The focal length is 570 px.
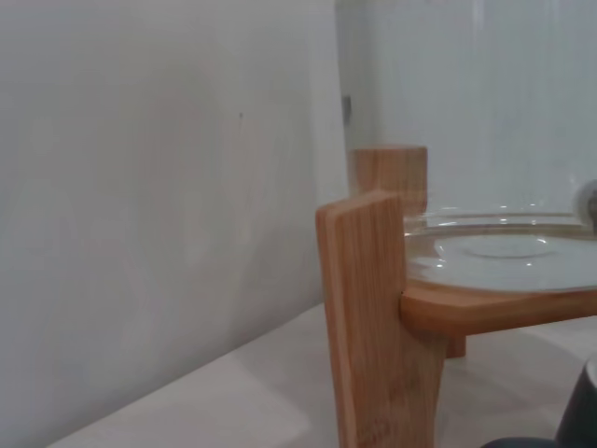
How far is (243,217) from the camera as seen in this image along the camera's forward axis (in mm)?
417

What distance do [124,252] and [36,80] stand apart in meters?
0.111

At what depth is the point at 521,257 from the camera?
9.66 inches

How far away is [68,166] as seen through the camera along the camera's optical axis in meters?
0.322

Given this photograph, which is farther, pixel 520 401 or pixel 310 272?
pixel 310 272

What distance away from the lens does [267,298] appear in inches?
17.53

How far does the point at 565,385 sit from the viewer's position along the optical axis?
0.338 m

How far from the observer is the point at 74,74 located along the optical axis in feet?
1.032

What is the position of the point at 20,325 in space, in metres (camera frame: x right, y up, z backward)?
(-0.151, -0.055, -0.320)

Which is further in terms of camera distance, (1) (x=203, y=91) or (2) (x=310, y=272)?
(2) (x=310, y=272)

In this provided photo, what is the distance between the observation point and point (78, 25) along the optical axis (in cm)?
31.1

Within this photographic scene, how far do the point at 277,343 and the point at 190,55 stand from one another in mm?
210

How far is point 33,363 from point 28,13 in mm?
191

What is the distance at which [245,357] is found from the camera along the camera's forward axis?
40.5cm

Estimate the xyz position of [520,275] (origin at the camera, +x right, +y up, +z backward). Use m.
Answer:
(0.092, -0.020, -0.231)

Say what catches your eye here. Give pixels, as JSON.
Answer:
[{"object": "cup", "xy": [580, 414]}]

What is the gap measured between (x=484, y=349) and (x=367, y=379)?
185 millimetres

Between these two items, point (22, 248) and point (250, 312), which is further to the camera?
point (250, 312)
